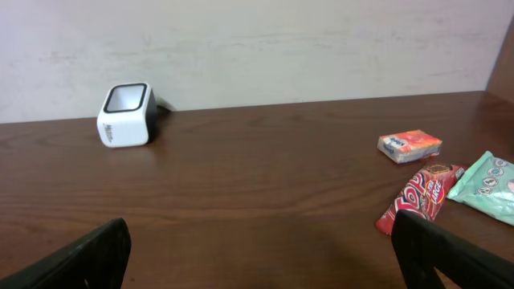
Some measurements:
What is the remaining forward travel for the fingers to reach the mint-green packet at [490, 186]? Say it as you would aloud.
Eighteen centimetres
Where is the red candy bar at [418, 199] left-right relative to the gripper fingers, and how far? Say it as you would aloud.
Right: nineteen centimetres
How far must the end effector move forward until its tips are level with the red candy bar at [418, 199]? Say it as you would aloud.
Eighteen centimetres
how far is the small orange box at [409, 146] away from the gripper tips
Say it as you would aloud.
Thirty-seven centimetres
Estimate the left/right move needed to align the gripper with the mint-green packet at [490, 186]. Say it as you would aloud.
Right: twenty-seven centimetres
